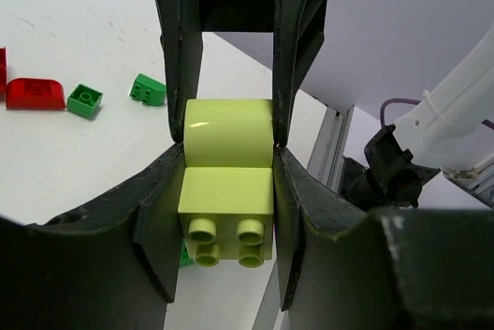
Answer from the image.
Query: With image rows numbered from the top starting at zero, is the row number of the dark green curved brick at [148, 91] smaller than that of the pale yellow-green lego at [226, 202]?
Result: Yes.
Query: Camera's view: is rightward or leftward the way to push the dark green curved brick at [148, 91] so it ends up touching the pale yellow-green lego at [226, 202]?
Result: Rightward.
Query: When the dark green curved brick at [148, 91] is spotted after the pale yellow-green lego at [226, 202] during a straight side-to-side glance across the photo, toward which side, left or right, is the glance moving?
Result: Left.
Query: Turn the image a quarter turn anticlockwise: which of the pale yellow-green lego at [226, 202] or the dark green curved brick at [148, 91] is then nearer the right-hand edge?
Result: The pale yellow-green lego.
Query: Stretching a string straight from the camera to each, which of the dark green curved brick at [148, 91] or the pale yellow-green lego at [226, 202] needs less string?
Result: The pale yellow-green lego.
